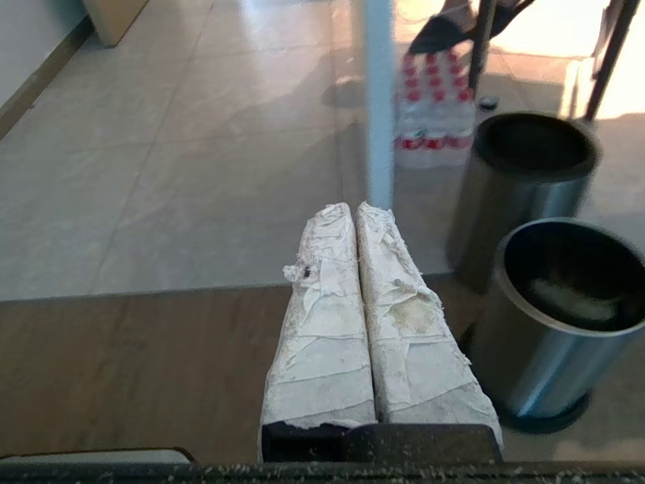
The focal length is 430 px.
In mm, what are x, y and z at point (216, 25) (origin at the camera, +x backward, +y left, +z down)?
(-2054, 511, -1034)

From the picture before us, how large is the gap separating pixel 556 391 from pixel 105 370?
2.739 feet

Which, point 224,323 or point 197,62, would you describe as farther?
point 197,62

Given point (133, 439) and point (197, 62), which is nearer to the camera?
point (133, 439)

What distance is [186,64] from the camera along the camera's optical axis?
70.90 inches

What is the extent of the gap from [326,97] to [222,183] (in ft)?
1.731

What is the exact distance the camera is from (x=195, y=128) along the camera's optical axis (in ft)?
4.795

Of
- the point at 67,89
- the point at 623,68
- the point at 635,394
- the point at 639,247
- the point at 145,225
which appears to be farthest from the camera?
the point at 67,89

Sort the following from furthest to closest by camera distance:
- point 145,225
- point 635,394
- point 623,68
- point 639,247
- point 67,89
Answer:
1. point 67,89
2. point 623,68
3. point 145,225
4. point 639,247
5. point 635,394

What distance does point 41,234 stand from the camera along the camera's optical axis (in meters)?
1.174

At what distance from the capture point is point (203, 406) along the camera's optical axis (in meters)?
0.818

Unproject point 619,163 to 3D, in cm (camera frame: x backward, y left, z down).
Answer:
(-116.7, -79.4, -21.2)

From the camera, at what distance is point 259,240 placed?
1.087 meters

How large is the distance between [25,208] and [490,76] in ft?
5.138

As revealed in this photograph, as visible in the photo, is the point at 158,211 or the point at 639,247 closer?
the point at 639,247

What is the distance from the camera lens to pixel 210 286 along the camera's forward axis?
39.54 inches

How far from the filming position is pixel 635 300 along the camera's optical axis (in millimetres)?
601

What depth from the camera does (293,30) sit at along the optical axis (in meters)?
1.928

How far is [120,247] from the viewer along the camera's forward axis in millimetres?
1115

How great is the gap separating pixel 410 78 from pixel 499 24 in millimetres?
453

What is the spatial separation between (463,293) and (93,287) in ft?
2.827

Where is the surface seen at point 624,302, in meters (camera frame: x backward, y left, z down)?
(-0.624, -0.432, 0.086)

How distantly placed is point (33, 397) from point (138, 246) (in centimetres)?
41.0
